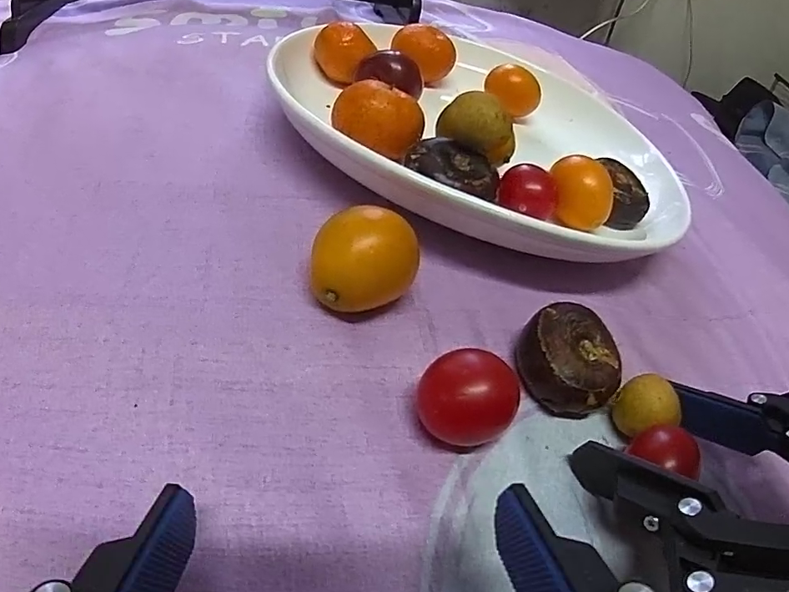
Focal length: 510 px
Q: Ignore everything else; how wide is the orange fruit at pixel (367, 252)? Report lengths in mm. Use a full sentence.
A: For the orange fruit at pixel (367, 252), the width is 37 millimeters.
Q: distance from the dark fruit at pixel (566, 358) to the orange fruit at pixel (367, 252)? Report lengths in mm. Use a full sentence.
A: The vector from the dark fruit at pixel (566, 358) to the orange fruit at pixel (367, 252) has a length of 77 millimeters.
Q: Which lies at the greater depth: the white plate or the dark fruit at pixel (566, 358)? Use a full sentence.
A: Of the pair the white plate and the dark fruit at pixel (566, 358), the one farther out is the white plate.
Q: Tell me the distance between the camera and the orange fruit at pixel (367, 252). Report lengths in mm. Use a full sentence.
A: In this image, the depth of the orange fruit at pixel (367, 252) is roughly 164 millimeters.
Q: Find the distance between the purple cloth and the camera. Report lengths in mm. Use a full sentence.
A: From the viewpoint of this photo, the purple cloth is 158 millimeters away.
Q: Between the purple cloth at pixel (24, 298) and the white plate at pixel (570, 120), what's the distance? Report lengths in mm. Use a full sentence.
A: Going straight from the purple cloth at pixel (24, 298) to the white plate at pixel (570, 120) covers 364 millimeters.
